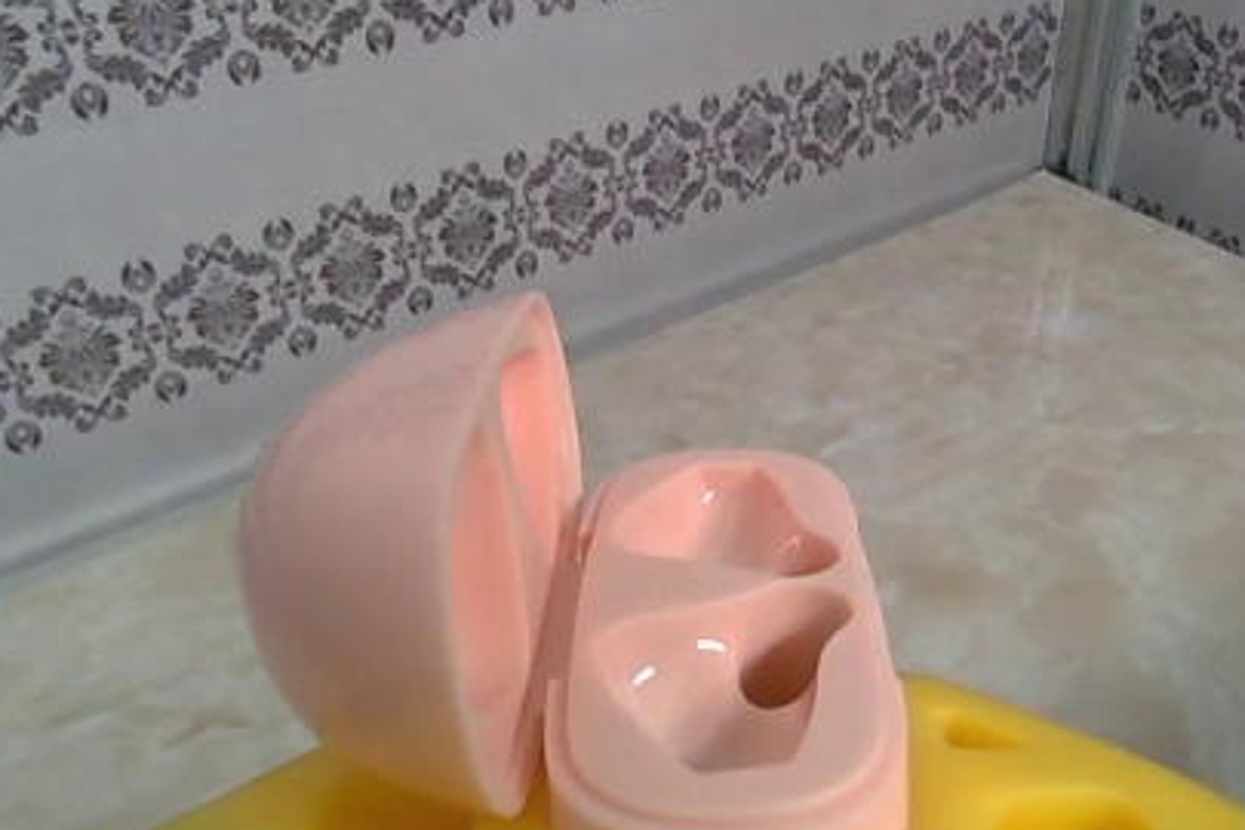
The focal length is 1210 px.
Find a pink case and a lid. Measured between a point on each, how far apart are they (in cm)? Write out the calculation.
Pink case: at (674, 637), depth: about 7.8 cm
Lid: at (410, 514), depth: about 6.5 cm
Gap across the image: about 1.7 cm
Depth gap = 7.8 - 6.5 = 1.3 cm
Total distance = sqrt(gap across the image^2 + depth gap^2) = sqrt(1.7^2 + 1.3^2) = 2.1 cm
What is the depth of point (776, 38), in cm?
66.6
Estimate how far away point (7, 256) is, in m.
0.467
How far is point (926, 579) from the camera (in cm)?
48.7
